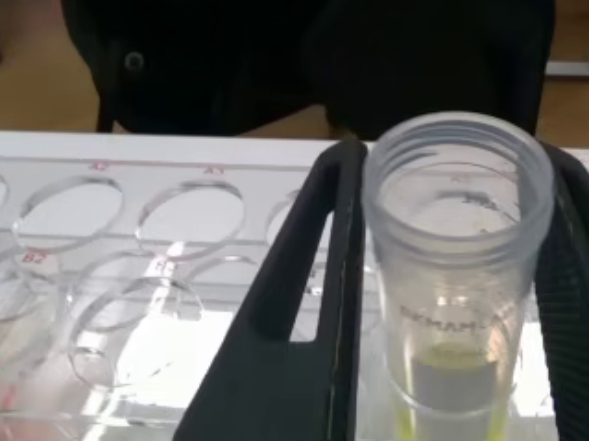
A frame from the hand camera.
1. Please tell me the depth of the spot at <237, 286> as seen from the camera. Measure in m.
0.230 m
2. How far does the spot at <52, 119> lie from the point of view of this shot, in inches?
66.7 in
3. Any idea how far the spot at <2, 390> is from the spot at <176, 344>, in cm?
5.2 cm
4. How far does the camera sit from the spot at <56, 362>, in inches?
8.8 in
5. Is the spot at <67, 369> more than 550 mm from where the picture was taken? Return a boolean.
false
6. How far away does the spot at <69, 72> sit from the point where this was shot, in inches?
72.8 in
